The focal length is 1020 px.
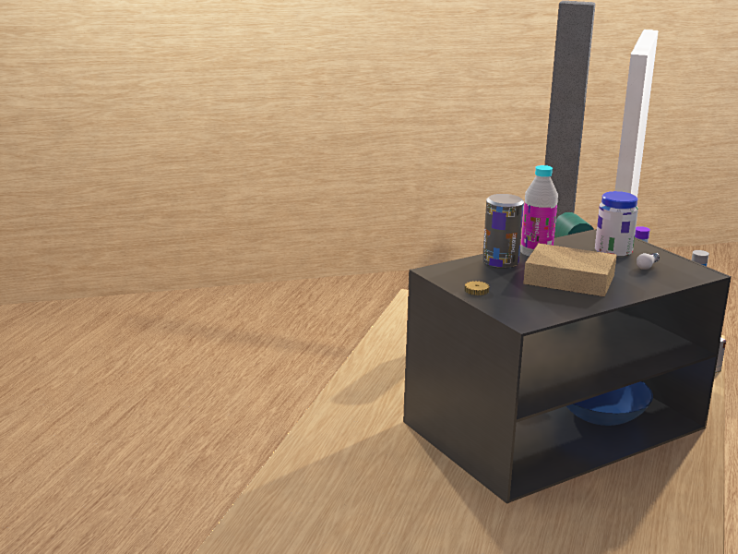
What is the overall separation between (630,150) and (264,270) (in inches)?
70.23

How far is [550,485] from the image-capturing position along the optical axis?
1726mm

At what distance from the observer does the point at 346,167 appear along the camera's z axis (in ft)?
14.037

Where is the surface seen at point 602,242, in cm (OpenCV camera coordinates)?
(43.2, -6.4, 187.7)

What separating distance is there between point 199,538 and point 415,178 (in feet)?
6.948

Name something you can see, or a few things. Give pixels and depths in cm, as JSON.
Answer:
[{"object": "gear", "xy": [477, 288], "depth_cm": 170.5}, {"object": "jar", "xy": [616, 223], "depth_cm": 185.1}]

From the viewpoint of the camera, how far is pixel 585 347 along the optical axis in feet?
6.150

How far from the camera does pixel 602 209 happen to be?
1.862 meters

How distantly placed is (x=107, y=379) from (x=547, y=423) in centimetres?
203.3

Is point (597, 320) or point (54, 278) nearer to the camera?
point (597, 320)

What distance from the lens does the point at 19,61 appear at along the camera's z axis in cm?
377.2

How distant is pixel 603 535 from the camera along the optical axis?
1.605 metres

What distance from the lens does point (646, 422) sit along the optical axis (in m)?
1.928

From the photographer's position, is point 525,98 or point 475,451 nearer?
point 475,451

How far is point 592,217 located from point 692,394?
284.7cm

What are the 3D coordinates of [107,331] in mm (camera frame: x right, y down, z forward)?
(-1000, 206, 3888)

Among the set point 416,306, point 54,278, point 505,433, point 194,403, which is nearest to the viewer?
point 505,433

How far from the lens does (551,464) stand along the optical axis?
5.852ft
